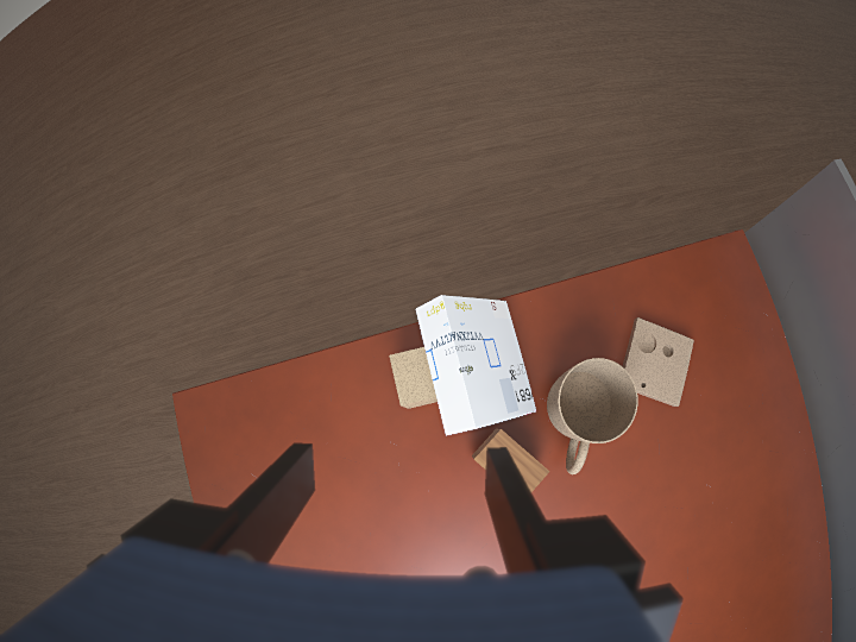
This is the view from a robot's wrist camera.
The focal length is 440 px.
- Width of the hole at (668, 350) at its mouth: 0.015 metres
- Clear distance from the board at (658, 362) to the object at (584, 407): 0.012 metres
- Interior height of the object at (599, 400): 0.070 metres
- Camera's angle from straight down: 14°
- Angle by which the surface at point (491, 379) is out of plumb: 42°
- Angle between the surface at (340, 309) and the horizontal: 0°
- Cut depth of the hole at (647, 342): 0.006 metres
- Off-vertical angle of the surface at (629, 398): 1°
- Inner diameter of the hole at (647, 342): 0.026 metres
